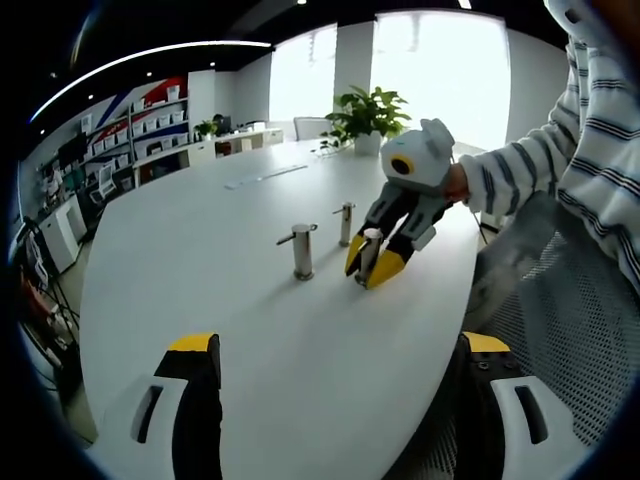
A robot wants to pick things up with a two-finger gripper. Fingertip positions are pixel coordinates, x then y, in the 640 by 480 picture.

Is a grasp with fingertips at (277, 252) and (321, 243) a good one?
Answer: Yes

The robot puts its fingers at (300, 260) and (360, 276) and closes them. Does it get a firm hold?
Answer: No

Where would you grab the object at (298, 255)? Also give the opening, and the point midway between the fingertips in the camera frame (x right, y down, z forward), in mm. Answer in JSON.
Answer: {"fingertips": [[272, 269], [313, 242]], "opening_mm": 65, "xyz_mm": [-45, 10, 230]}

